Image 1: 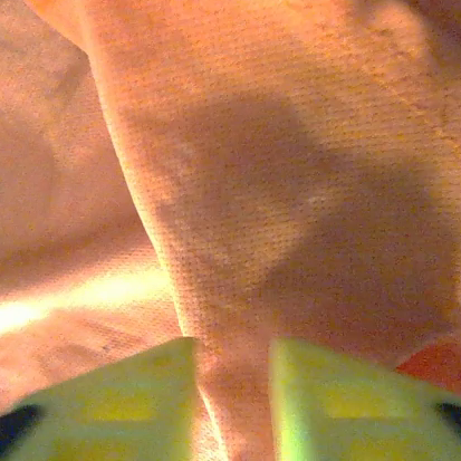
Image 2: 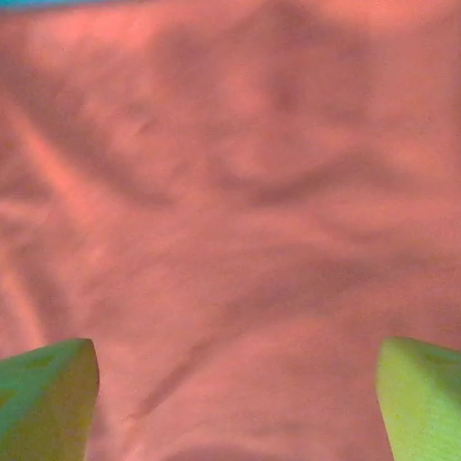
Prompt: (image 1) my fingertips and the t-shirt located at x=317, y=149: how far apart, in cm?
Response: about 5.3 centimeters

